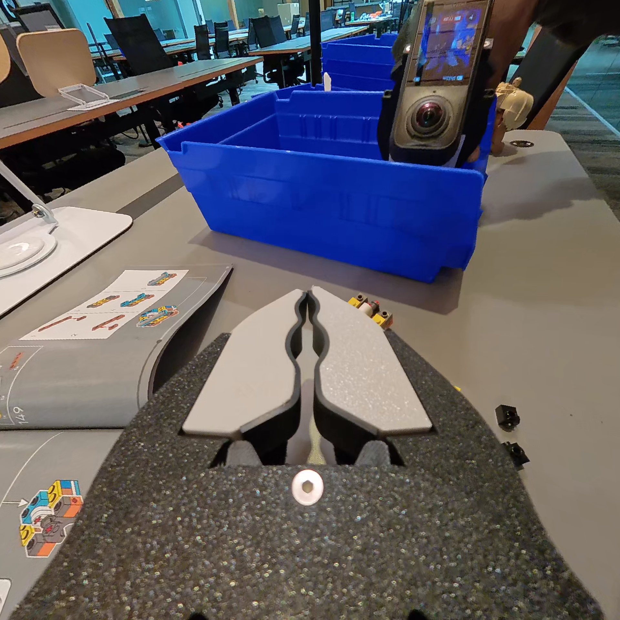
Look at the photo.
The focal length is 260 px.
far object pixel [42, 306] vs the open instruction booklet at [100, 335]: Pixel [42, 306].
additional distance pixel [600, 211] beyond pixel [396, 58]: 8 centimeters.
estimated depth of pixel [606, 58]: 363 centimeters.
